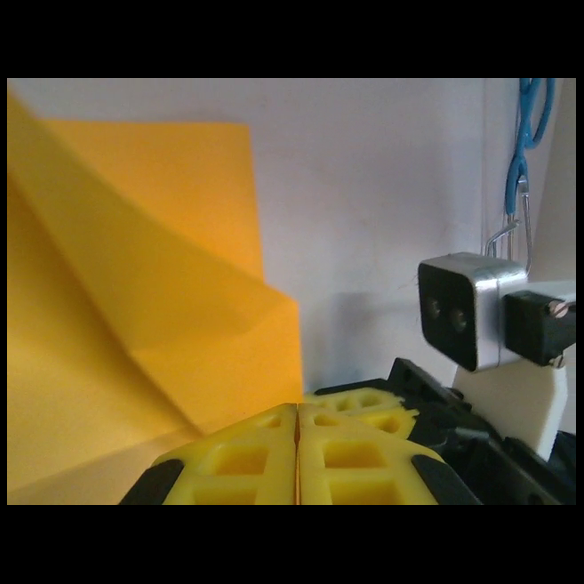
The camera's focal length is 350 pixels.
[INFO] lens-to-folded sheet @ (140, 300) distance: 9 cm
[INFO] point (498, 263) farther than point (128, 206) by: 4 cm
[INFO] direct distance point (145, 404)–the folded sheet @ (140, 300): 4 cm
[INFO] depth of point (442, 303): 15 cm
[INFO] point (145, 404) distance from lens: 11 cm
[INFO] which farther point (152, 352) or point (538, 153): point (538, 153)
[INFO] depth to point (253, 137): 12 cm
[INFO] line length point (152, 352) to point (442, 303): 11 cm
